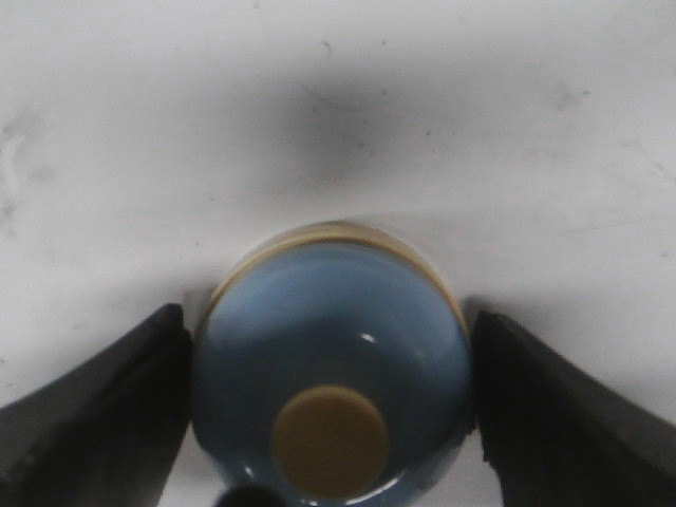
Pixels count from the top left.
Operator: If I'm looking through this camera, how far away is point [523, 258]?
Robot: approximately 129 millimetres
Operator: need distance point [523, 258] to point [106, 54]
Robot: approximately 112 millimetres
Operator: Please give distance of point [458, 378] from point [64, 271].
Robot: approximately 96 millimetres
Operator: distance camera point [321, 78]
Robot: approximately 125 millimetres
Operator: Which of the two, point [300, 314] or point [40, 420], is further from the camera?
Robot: point [300, 314]
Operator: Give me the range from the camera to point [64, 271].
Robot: approximately 128 millimetres
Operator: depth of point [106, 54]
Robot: approximately 123 millimetres
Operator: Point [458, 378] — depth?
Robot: approximately 101 millimetres
